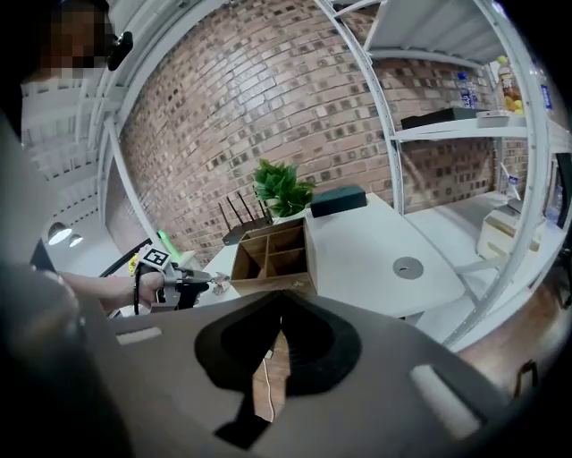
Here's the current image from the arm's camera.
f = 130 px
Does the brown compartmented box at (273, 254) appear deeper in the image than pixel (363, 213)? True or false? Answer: false
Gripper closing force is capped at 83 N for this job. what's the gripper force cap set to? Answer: The gripper closing force is capped at 83 N.
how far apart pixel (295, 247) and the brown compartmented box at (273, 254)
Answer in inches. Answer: Just about 3 in.
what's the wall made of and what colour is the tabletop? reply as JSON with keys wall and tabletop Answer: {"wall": "brick", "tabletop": "white"}
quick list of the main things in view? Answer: compartmented box, green plant, router-like device with antennas, dark box, table, shelving, hand-held gripper
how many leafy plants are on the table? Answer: There is one leafy plant on the table.
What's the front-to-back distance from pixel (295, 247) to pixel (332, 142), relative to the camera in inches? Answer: Just about 8 in.
